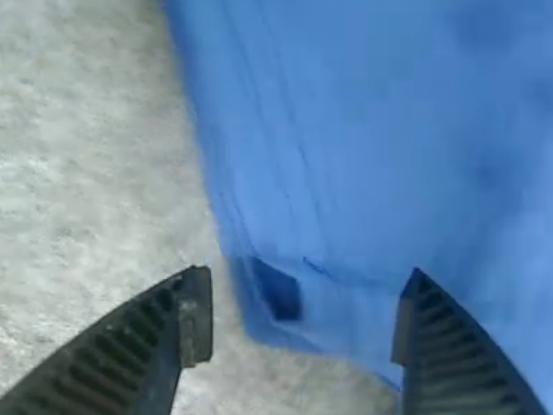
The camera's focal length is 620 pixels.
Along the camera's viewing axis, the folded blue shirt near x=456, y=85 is 14.6 centimetres out.
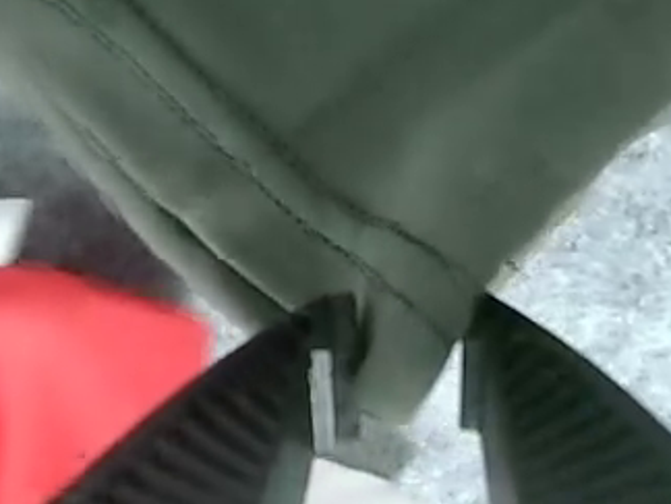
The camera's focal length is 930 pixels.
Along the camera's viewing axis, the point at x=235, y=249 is 15.1 centimetres out.
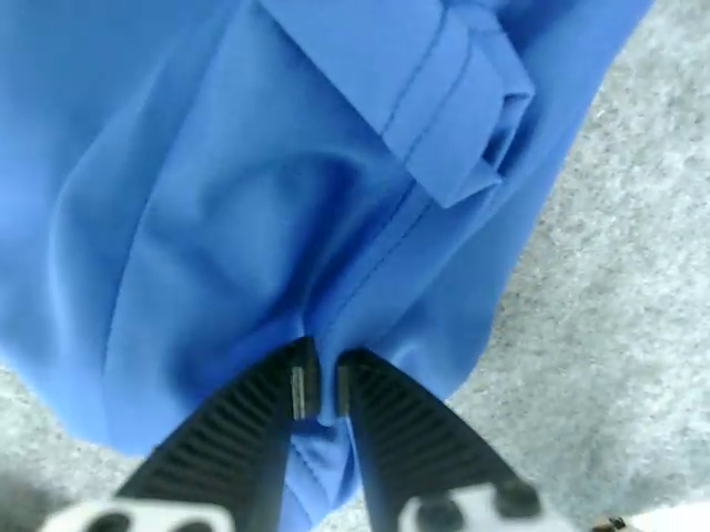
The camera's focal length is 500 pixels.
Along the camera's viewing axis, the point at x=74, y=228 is 12.9 centimetres out.
